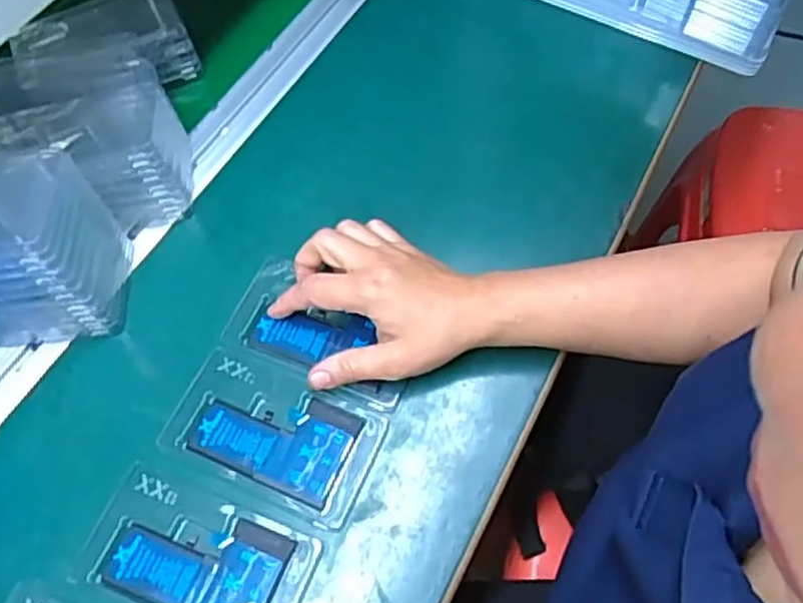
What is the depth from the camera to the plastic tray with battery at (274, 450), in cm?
46.0
